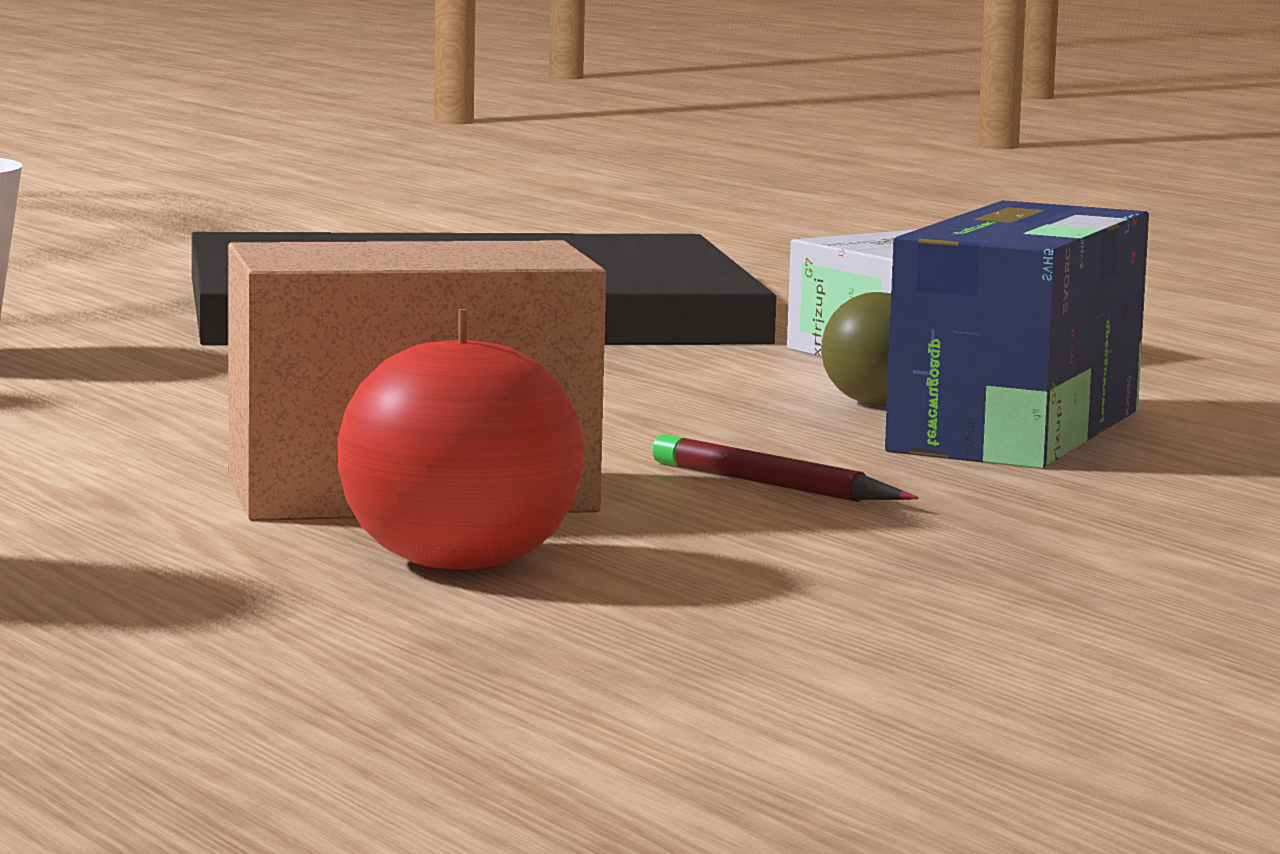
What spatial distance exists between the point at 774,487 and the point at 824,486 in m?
0.02

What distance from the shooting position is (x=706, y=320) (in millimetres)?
1383

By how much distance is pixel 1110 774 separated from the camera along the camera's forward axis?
790 millimetres

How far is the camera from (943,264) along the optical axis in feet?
3.77

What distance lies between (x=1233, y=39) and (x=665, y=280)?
1.95 m

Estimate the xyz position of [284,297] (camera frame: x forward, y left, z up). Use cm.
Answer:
(102.3, 11.2, 4.1)

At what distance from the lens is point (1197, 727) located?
83.2cm

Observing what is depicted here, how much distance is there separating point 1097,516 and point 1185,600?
0.11 m

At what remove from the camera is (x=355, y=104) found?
2373 millimetres

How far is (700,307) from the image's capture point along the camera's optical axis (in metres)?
1.38

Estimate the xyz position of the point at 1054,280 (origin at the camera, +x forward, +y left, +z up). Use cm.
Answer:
(113.5, -14.5, 5.1)

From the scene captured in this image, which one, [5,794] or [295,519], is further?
[295,519]

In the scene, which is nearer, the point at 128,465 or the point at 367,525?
the point at 367,525

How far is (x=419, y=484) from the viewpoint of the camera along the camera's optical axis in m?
0.94

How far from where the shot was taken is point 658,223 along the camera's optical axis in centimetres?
176.8

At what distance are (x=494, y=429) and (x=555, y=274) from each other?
0.11 metres

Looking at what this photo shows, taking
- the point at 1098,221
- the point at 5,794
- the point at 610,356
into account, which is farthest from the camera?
the point at 610,356
